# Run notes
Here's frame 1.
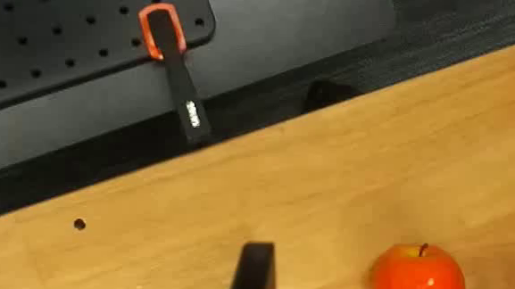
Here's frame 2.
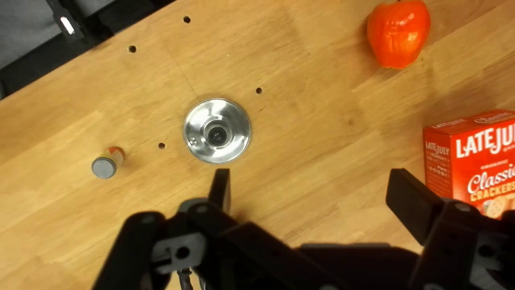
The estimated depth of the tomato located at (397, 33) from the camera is 361 mm.
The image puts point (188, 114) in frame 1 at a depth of 507 mm.
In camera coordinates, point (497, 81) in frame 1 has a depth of 563 mm.
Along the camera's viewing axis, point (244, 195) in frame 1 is 541 mm out.
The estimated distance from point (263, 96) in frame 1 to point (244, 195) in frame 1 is 725 mm.
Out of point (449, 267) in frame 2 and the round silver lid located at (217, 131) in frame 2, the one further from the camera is the round silver lid located at (217, 131) in frame 2.
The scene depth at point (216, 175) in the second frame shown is 147 mm.
